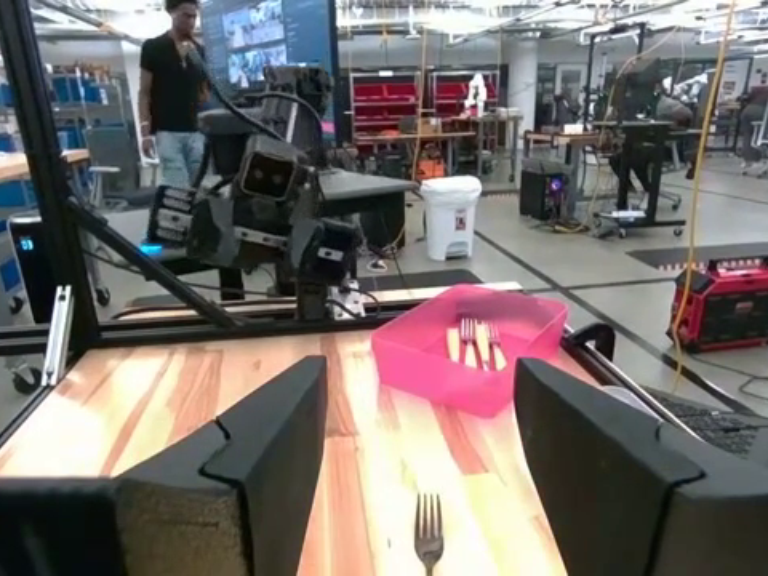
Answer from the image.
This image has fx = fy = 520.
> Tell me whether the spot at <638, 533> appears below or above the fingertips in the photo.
below
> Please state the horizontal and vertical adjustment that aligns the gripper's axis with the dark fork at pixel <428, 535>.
right: 1.4 in, down: 11.6 in
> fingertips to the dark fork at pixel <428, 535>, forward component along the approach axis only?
9.6 in
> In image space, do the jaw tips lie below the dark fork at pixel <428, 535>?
no
